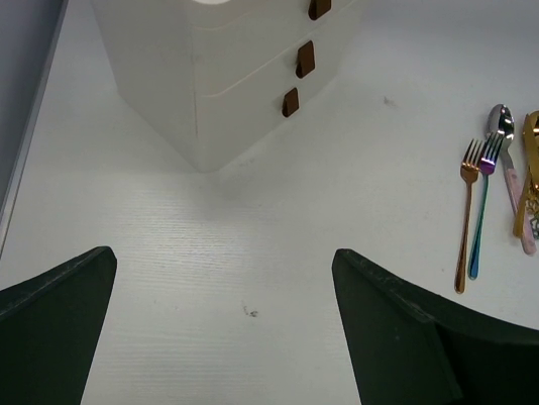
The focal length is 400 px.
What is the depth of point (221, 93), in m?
0.365
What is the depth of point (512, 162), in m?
0.526
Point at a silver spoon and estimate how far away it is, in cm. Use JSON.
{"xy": [501, 120], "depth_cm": 53.0}
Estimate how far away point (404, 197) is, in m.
0.500
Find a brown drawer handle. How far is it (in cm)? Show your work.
Position in the image: (306, 65)
Edge pixels: (305, 44), (305, 76)
Apparent size = 76 - 44 = 32 px
True size ≈ 3.4 cm
Depth = focal length · true size / apparent size = 400 · 3.4 / 32 = 42.5 cm
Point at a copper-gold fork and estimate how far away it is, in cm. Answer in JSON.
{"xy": [469, 168], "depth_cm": 52.0}
